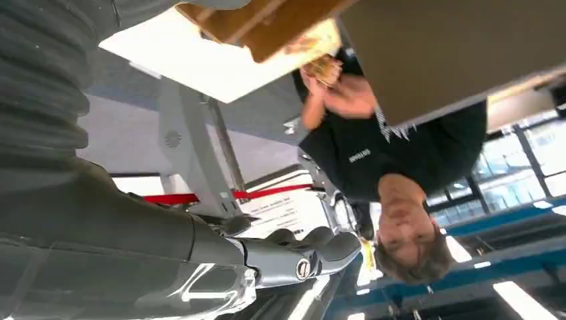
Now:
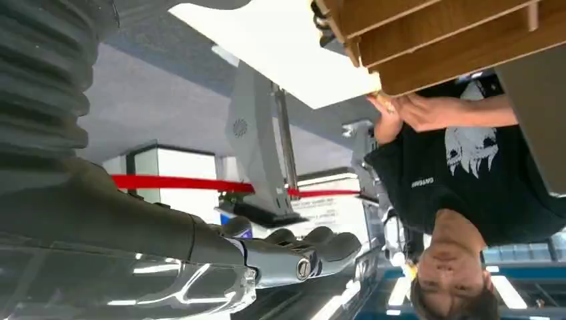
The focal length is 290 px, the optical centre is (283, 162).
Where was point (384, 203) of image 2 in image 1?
[330, 189]
